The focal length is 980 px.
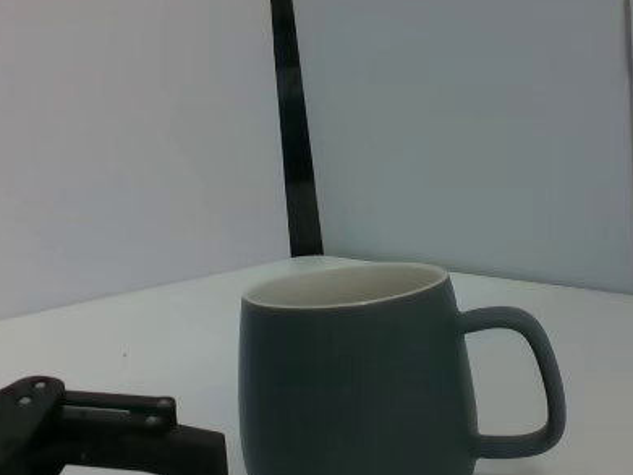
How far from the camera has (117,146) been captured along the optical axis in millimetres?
868

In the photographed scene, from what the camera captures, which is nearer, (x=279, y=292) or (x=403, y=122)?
(x=279, y=292)

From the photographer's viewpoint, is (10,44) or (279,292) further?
(10,44)

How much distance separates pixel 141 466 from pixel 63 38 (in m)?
0.564

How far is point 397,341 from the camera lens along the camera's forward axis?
35.8 centimetres

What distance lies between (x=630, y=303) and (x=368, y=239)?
1.060 feet

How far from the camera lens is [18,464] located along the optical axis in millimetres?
307

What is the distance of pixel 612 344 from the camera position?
0.573m

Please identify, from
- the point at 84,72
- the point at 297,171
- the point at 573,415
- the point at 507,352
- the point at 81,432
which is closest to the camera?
the point at 81,432

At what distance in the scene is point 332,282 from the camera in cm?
41.4

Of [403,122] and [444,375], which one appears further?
[403,122]

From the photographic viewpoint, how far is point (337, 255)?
99.1cm

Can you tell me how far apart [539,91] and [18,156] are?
42.0 centimetres

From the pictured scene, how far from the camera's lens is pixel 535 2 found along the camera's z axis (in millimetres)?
717

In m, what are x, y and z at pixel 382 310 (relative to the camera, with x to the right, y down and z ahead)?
(0.024, 0.027, 0.355)

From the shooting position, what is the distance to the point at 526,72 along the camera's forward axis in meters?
0.734

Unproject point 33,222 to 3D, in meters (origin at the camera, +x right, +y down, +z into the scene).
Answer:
(-0.236, -0.012, 0.826)

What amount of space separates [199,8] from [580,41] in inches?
14.66

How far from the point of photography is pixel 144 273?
89.5 cm

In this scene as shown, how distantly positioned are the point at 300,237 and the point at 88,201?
246 millimetres

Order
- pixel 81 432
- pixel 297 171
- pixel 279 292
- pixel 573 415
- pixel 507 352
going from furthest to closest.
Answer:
pixel 297 171 → pixel 507 352 → pixel 573 415 → pixel 279 292 → pixel 81 432

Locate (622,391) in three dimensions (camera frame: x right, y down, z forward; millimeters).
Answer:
(154, 77, 489)

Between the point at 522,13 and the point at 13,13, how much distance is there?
0.400m
